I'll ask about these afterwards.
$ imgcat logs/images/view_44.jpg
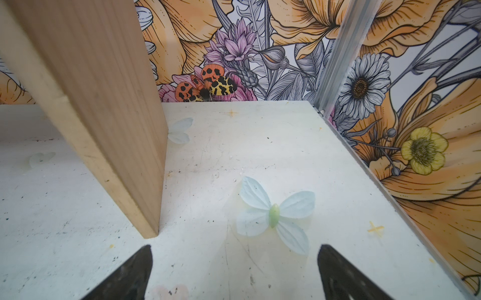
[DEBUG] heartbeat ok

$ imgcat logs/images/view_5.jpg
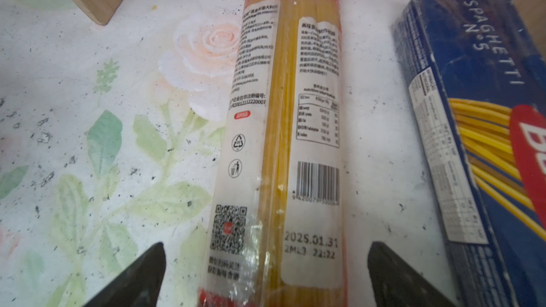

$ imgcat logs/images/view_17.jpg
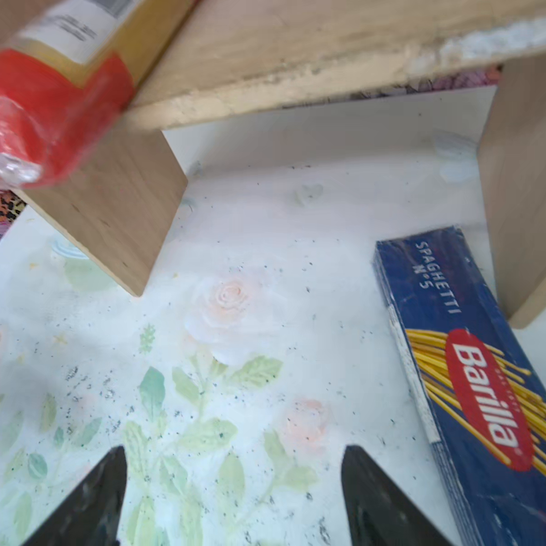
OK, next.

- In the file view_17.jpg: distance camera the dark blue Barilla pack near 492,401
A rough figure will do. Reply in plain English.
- I'd estimate 191 mm.
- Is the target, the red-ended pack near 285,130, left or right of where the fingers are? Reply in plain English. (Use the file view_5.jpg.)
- The answer is right.
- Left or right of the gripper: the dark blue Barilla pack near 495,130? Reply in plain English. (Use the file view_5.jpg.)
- Should be right.
